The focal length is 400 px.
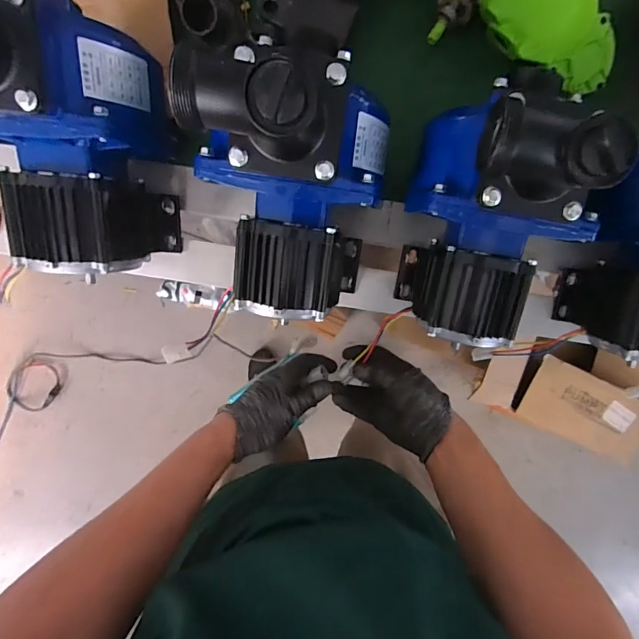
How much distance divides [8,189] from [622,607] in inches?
75.83

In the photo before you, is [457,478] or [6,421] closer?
[457,478]

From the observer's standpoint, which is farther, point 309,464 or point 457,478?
point 309,464

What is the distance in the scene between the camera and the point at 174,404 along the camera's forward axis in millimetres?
1426

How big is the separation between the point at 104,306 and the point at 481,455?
1300mm

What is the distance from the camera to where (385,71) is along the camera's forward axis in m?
0.561

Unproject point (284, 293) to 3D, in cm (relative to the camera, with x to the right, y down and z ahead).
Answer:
(-3.7, -3.0, 46.2)

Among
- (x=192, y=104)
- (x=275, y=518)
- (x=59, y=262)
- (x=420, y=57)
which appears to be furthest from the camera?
(x=420, y=57)

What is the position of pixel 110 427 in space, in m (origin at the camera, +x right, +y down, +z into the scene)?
(-0.673, 0.355, 1.404)

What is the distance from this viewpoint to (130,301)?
4.487 ft

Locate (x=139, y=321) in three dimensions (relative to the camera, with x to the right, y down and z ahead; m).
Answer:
(-0.567, 0.008, 1.365)

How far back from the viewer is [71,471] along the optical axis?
4.590 ft

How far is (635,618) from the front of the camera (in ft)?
4.105

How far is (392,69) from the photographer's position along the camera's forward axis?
1.845 feet

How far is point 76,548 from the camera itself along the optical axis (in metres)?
0.337

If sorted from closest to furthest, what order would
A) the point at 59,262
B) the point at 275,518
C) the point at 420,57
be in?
the point at 275,518 < the point at 59,262 < the point at 420,57

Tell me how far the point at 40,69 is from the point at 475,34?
51.3cm

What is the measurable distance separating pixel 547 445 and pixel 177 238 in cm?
116.0

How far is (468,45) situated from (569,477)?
45.14 inches

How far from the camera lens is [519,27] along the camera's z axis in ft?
1.594

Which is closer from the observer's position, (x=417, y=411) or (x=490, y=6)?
(x=417, y=411)

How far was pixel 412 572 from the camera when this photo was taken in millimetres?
278

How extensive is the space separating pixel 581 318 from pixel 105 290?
1344 mm
